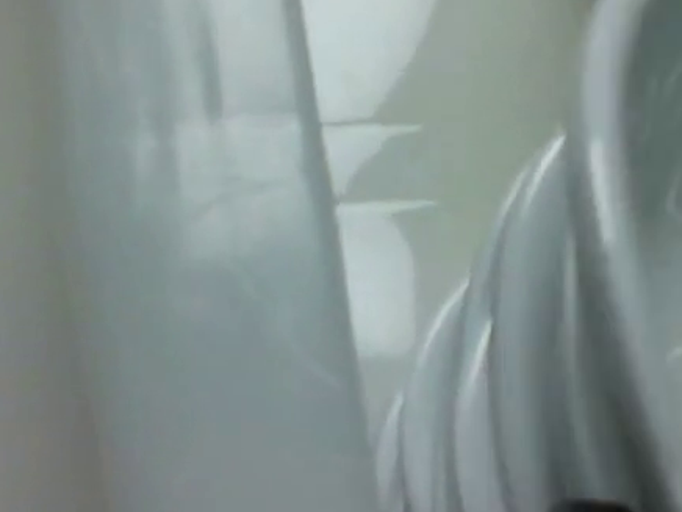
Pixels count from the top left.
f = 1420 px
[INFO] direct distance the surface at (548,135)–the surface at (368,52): 1.7 in
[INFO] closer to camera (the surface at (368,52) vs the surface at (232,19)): the surface at (232,19)
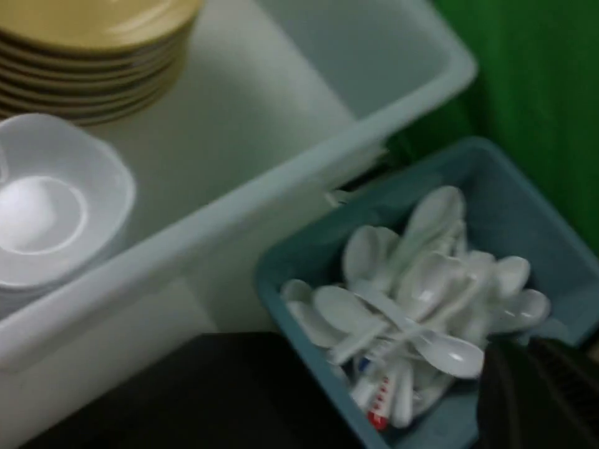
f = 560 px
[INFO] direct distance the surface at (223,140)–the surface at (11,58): 8.4 in
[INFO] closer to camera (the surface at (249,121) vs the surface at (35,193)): the surface at (35,193)
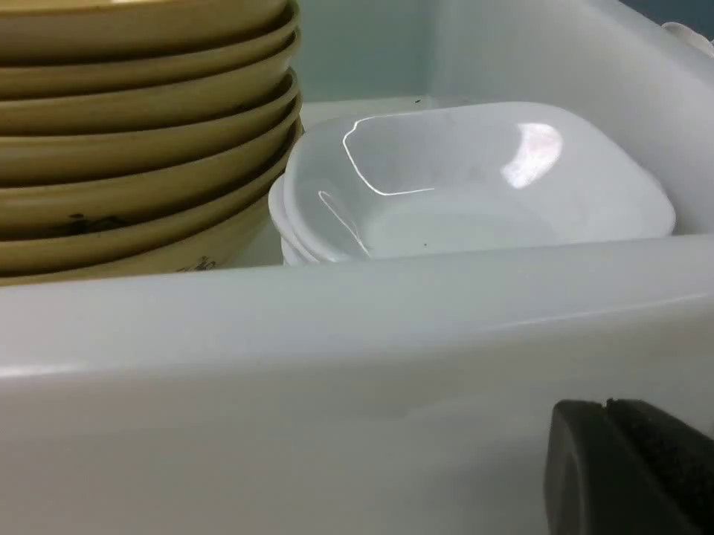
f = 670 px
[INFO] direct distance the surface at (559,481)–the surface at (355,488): 2.7 in
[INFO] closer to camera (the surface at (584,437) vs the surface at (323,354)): the surface at (584,437)
